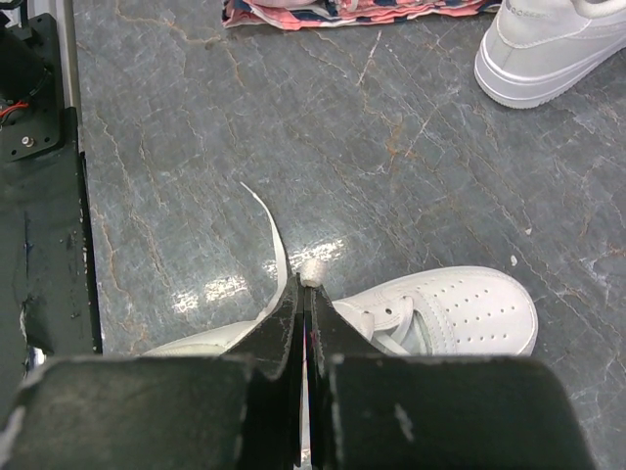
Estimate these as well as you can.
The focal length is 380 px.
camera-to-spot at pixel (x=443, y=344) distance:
9 inches
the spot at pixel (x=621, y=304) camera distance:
11 inches
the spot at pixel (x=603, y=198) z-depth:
12 inches
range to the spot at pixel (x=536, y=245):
12 inches
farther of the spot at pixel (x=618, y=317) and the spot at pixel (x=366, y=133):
the spot at pixel (x=366, y=133)
